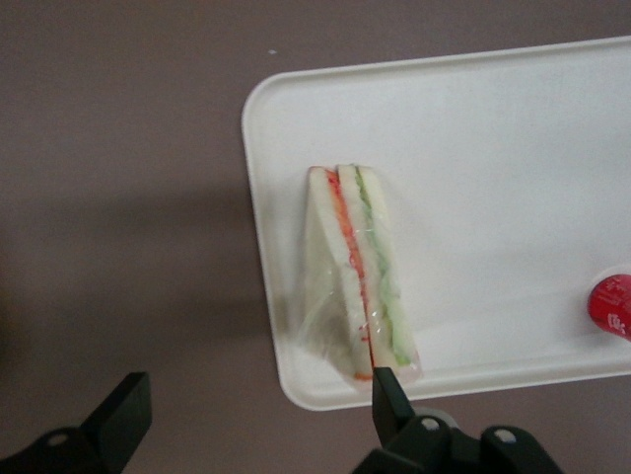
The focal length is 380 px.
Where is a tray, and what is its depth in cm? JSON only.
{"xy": [498, 150], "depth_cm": 29.1}
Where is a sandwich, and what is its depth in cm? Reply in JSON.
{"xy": [356, 321], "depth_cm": 22.5}
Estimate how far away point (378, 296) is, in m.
0.232
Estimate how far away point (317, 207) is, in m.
0.271
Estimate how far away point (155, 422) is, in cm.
33.7
